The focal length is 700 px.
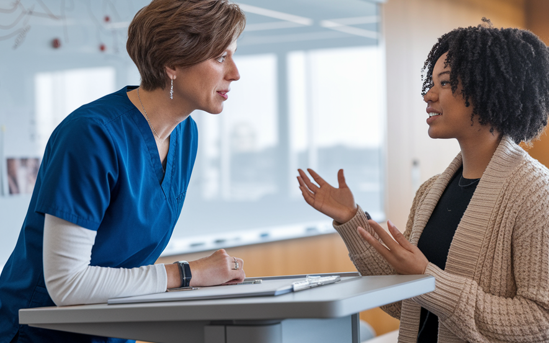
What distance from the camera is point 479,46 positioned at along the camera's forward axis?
160cm

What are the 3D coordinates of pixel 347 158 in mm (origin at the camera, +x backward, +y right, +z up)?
(-4789, 501, 89)

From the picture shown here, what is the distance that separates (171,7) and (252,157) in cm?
257

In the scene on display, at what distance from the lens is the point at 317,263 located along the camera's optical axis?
4.52 meters

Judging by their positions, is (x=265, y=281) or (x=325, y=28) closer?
(x=265, y=281)

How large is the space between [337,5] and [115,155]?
358 centimetres

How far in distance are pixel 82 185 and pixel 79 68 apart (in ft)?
6.21

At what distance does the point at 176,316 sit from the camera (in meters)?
0.99

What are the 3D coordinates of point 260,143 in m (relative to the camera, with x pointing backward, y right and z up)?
(-4.00, -0.08, 0.16)

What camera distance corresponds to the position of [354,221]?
165 centimetres

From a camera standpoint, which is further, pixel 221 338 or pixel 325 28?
pixel 325 28

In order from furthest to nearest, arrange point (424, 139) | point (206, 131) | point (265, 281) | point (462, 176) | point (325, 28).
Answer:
point (424, 139) > point (325, 28) > point (206, 131) > point (462, 176) > point (265, 281)

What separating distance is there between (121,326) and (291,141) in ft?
10.6

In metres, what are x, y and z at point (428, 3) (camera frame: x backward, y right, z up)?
(-6.00, 1.32, 1.44)

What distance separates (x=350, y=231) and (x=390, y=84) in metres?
3.87

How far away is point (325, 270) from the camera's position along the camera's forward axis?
458 cm

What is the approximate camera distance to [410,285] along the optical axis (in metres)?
1.11

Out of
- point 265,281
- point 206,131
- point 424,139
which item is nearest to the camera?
point 265,281

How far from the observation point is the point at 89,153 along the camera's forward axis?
4.09ft

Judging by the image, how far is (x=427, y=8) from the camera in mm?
5969

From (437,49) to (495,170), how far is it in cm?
35

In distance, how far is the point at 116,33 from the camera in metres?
3.15
